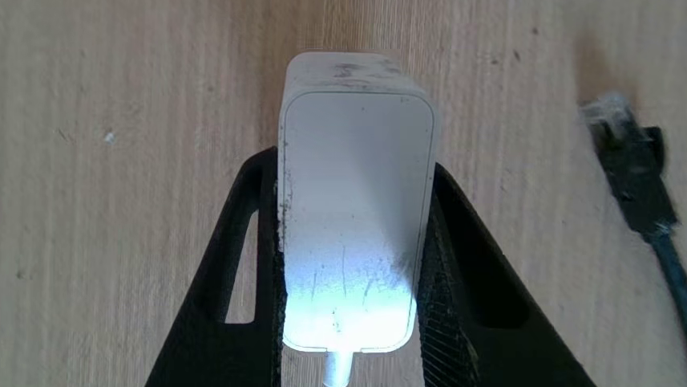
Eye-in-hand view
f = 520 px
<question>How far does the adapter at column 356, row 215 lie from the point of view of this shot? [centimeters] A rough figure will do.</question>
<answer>10 cm.</answer>
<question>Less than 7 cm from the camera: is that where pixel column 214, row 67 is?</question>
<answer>Nope.</answer>
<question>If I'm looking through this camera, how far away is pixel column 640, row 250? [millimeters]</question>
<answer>153 mm.</answer>
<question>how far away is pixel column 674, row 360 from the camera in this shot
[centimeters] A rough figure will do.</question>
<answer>16 cm.</answer>
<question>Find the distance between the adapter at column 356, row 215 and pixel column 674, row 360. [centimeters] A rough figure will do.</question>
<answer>11 cm.</answer>
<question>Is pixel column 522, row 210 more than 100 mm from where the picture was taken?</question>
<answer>Yep.</answer>
